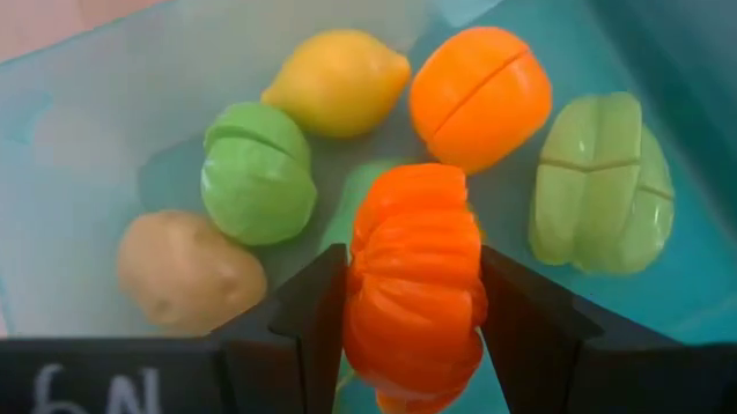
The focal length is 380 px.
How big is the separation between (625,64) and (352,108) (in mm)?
137

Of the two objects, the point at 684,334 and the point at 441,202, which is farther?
the point at 684,334

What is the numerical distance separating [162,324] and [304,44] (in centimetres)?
11.9

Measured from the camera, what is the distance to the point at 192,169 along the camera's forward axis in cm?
17.8

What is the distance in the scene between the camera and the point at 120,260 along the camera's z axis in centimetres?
13.3

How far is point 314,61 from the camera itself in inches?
5.69

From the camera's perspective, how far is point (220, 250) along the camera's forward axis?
13.5cm

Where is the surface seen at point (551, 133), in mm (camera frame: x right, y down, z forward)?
(73, -29, 148)

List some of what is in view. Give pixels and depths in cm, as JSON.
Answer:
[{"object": "ribbed orange pumpkin", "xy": [413, 282], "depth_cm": 8.6}, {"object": "yellow lemon", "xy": [336, 82], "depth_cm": 14.6}, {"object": "tan potato", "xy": [183, 270], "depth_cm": 13.1}, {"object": "translucent teal box", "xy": [67, 126], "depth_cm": 18.7}]

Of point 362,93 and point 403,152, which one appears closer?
point 362,93

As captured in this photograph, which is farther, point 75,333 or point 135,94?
point 135,94

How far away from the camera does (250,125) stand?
137 mm

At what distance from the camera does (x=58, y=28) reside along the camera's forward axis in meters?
0.191

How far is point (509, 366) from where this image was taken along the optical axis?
81mm

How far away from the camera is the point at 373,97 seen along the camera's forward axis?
14.9cm

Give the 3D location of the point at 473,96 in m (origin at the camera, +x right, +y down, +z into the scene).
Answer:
(0.039, -0.041, 0.137)

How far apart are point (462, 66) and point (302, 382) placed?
120mm

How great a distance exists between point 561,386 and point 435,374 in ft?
0.090
